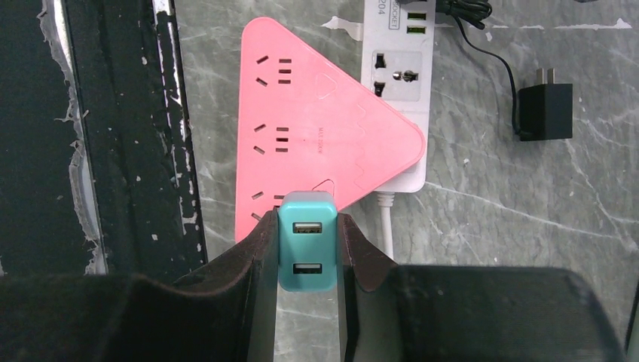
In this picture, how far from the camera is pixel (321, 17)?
Maybe 246 mm.
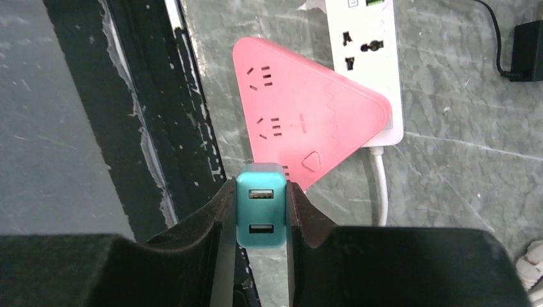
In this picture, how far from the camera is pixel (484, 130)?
Maybe 266 mm.
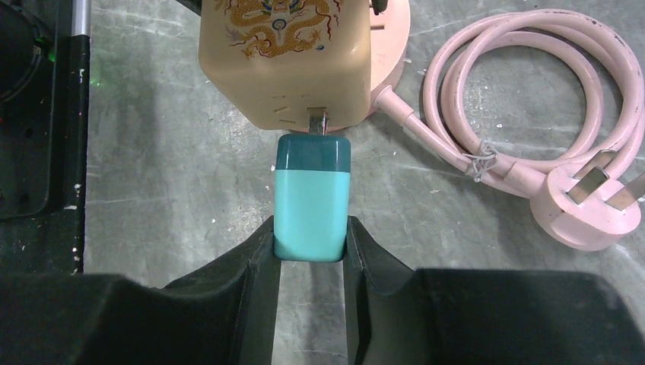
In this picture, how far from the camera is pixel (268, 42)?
Maybe 101 mm.
